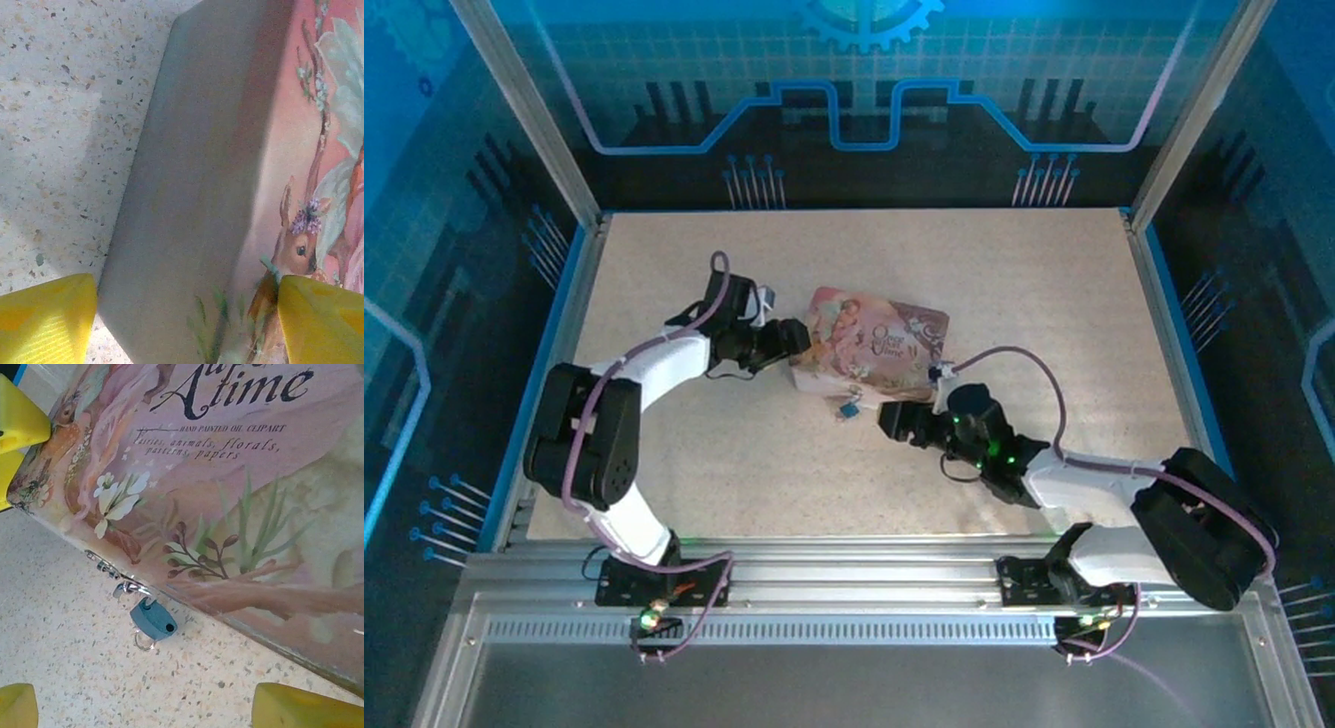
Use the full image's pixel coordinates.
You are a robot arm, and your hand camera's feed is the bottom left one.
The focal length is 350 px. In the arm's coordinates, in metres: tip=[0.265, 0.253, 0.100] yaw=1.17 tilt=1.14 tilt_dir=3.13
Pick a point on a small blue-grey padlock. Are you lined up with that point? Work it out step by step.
Small blue-grey padlock: pixel (154, 619)
Going straight down, the gripper lands at: (157, 703)
Gap right in the picture ≈ -0.049 m
Gap up in the picture ≈ 0.060 m
Picture right, in the arm's axes = (cos(yaw), sin(yaw)) = (cos(1.17), sin(1.17)) = (0.390, 0.921)
Picture up, in the arm's axes = (-sin(yaw), cos(yaw)) = (-0.921, 0.390)
Move = gap right × picture right + gap up × picture up = -0.049 × (0.390, 0.921) + 0.060 × (-0.921, 0.390) = (-0.074, -0.022) m
New position = tip + move = (0.265, 0.253) + (-0.074, -0.022) = (0.191, 0.231) m
Length of the move = √((-0.074)² + (-0.022)²) = 0.077 m
Lined up (within 0.02 m)? 0.077 ≥ 0.02, so no
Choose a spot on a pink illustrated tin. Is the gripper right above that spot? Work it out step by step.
Pink illustrated tin: pixel (280, 471)
Going straight down, the gripper lands at: (157, 703)
Gap right in the picture ≈ 0.047 m
Gap up in the picture ≈ 0.056 m
Picture right, in the arm's axes = (cos(yaw), sin(yaw)) = (cos(1.17), sin(1.17)) = (0.390, 0.921)
Picture up, in the arm's axes = (-sin(yaw), cos(yaw)) = (-0.921, 0.390)
Move = gap right × picture right + gap up × picture up = 0.047 × (0.390, 0.921) + 0.056 × (-0.921, 0.390) = (-0.033, 0.065) m
New position = tip + move = (0.265, 0.253) + (-0.033, 0.065) = (0.232, 0.318) m
Length of the move = √((-0.033)² + 0.065²) = 0.073 m
Lined up (within 0.02 m)? 0.073 ≥ 0.02, so no
